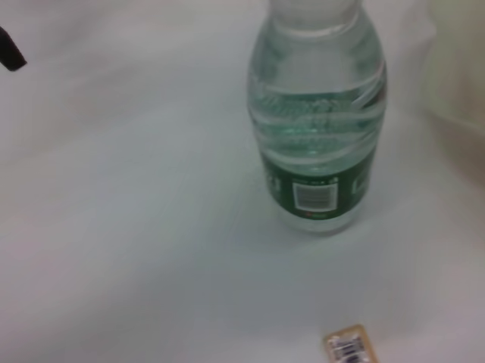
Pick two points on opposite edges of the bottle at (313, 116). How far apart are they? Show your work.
Physical span ≈ 5.5 cm
Endpoints: (250, 116), (383, 116)
Span in the image = 383 − 250 = 133 px
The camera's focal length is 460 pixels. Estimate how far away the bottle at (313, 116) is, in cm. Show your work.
Distance = focal length × physical span / span in the image = 460 × 5.5 / 133 = 19.0 cm
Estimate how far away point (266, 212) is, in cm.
28.2
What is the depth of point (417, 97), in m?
0.303
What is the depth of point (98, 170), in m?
0.314
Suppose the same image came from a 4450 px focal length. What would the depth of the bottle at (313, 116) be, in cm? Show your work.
Distance = focal length × physical span / span in the image = 4450 × 5.5 / 133 = 184.0 cm
